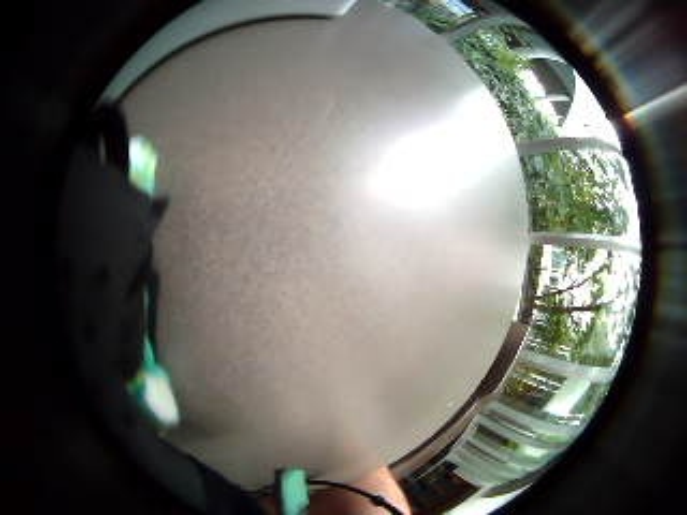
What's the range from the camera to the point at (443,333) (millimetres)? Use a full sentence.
In camera coordinates, the point at (443,333) has a depth of 95 millimetres.

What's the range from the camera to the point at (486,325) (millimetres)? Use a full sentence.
In camera coordinates, the point at (486,325) has a depth of 112 millimetres.

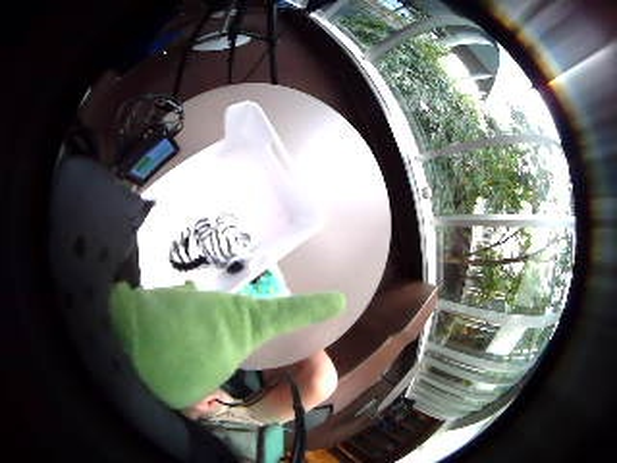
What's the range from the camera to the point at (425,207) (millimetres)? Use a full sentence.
In camera coordinates, the point at (425,207) has a depth of 1193 millimetres.

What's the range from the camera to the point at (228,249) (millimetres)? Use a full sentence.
In camera coordinates, the point at (228,249) has a depth of 249 millimetres.

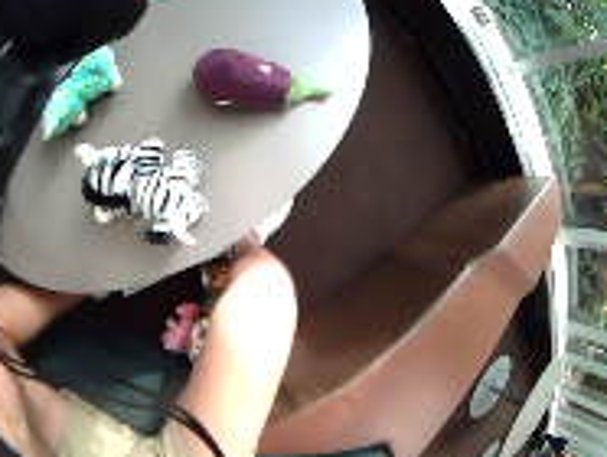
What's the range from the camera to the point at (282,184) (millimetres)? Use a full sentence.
In camera coordinates, the point at (282,184) has a depth of 395 millimetres.

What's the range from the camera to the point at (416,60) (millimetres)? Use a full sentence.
In camera coordinates, the point at (416,60) has a depth of 1055 millimetres.

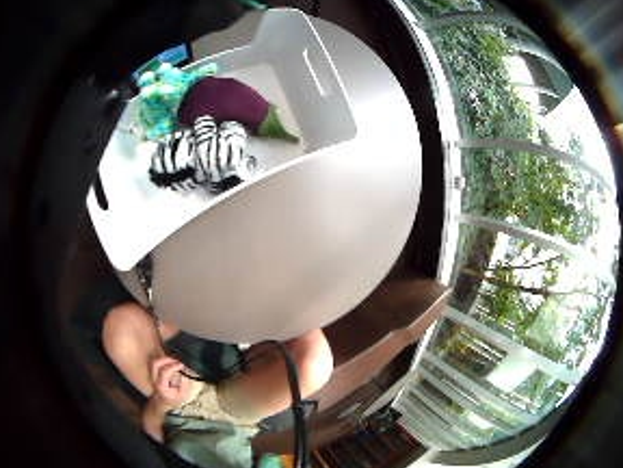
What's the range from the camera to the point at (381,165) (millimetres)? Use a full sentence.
In camera coordinates, the point at (381,165) has a depth of 407 millimetres.

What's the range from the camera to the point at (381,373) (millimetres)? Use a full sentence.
In camera coordinates, the point at (381,373) has a depth of 2262 millimetres.

